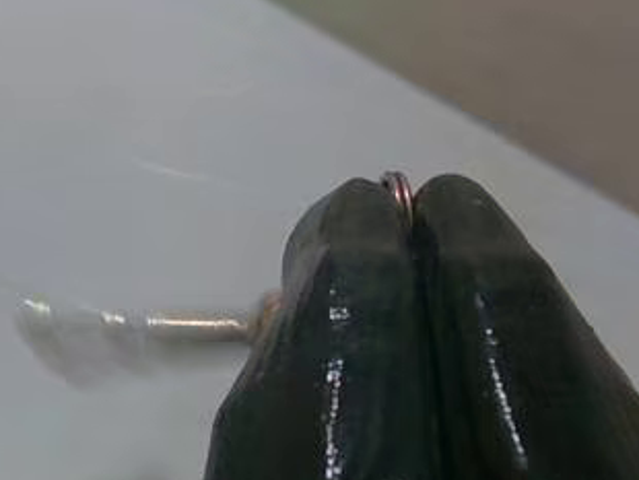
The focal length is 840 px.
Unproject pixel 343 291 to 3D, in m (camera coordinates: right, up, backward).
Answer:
(0.002, -0.004, -0.070)

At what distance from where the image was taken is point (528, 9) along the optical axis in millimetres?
814

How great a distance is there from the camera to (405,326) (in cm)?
6.9

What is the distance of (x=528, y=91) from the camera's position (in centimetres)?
83.5

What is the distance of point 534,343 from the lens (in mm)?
66

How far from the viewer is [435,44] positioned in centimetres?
91.5

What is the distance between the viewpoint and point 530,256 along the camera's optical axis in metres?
0.08

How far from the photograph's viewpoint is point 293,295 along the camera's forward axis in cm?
7.3

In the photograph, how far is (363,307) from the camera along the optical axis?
6.8 cm

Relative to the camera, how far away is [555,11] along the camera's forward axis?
0.80m

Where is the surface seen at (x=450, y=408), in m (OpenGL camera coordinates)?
(0.010, -0.013, -0.065)
